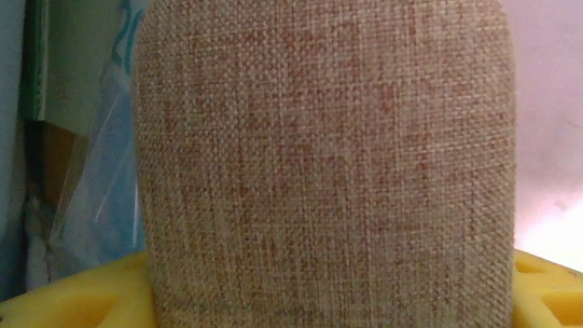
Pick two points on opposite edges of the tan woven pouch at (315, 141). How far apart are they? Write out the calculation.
Real size: about 5.4 cm
Endpoints: (137, 141), (513, 141)
Apparent size = 513 - 137 = 376 px
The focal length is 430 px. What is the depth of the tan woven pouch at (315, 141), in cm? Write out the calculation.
Depth = focal length * real size / apparent size = 430 * 5.4 / 376 = 6.2 cm
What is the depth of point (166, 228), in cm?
6.1
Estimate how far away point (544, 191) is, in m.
0.117
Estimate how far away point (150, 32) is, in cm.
6.0
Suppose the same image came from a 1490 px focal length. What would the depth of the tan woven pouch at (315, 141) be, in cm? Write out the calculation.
Depth = focal length * real size / apparent size = 1490 * 5.4 / 376 = 21.4 cm
